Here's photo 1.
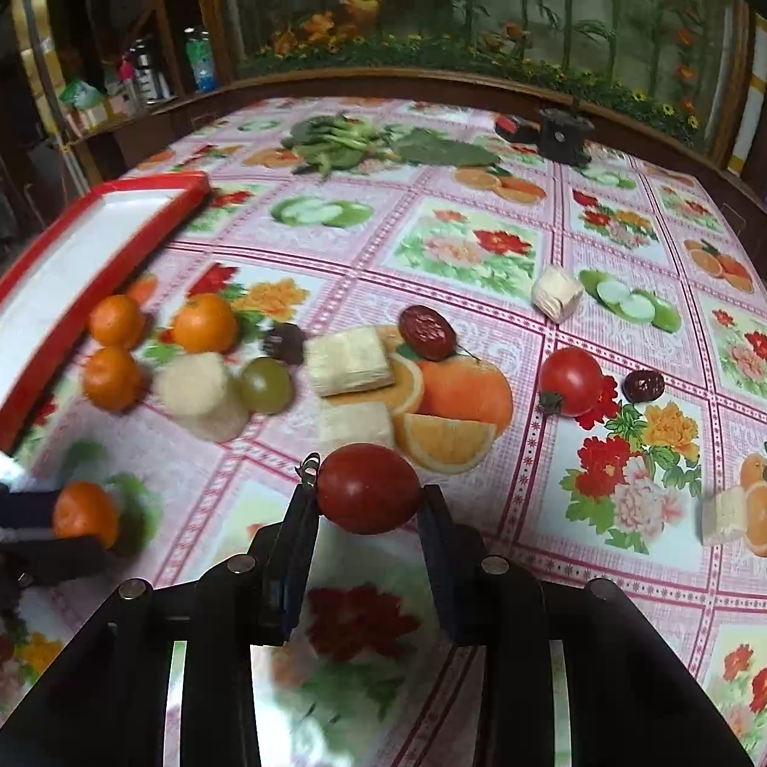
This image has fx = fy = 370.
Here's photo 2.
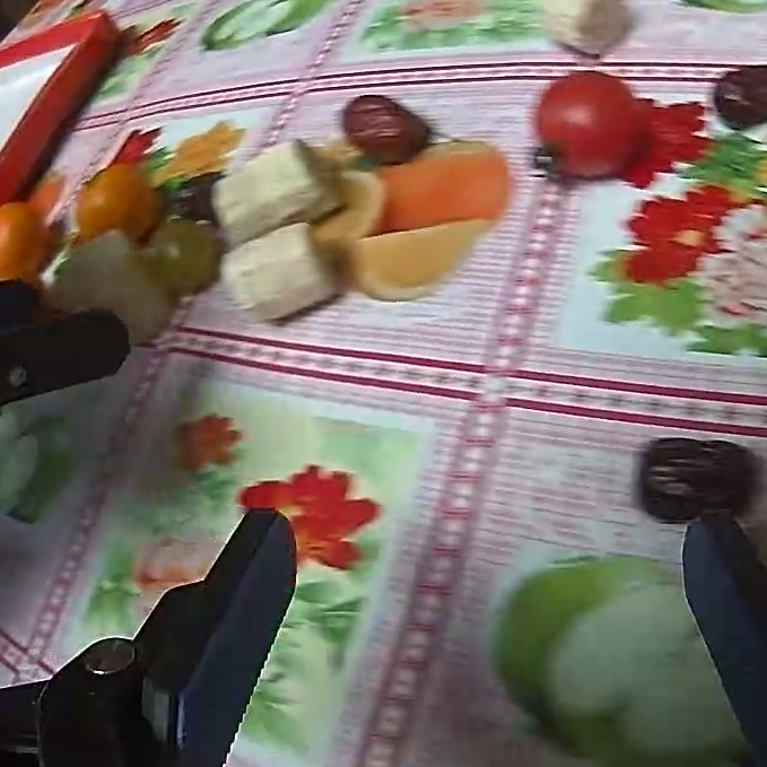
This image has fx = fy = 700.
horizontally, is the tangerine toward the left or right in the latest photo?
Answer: left
